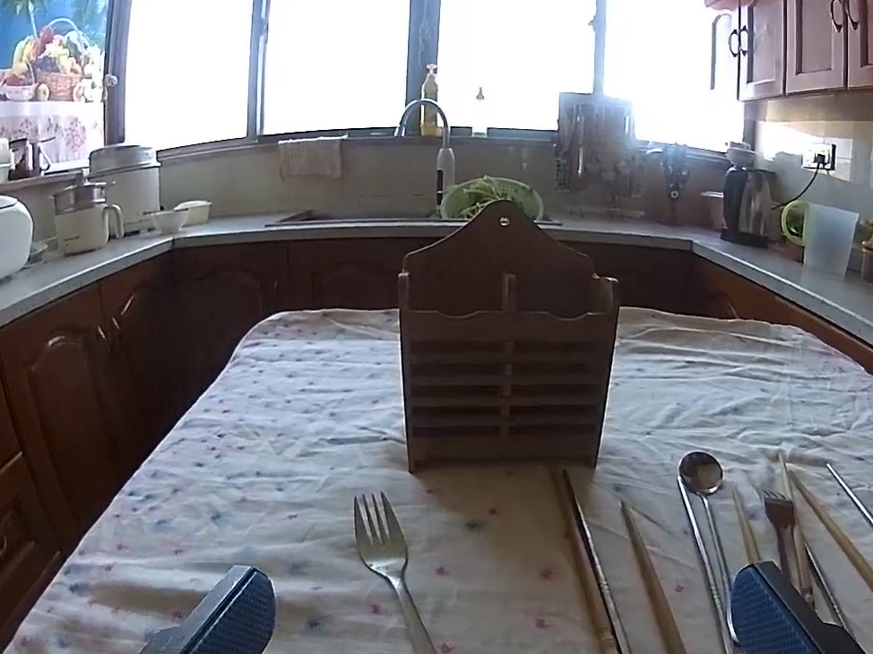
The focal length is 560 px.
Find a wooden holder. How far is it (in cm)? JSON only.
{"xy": [509, 358], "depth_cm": 36.5}
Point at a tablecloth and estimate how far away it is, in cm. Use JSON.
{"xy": [312, 448], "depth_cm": 40.9}
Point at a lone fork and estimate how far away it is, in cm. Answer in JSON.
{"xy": [412, 627], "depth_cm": 25.4}
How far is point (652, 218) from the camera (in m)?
1.716
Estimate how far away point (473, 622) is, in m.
0.263
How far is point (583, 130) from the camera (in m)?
1.566
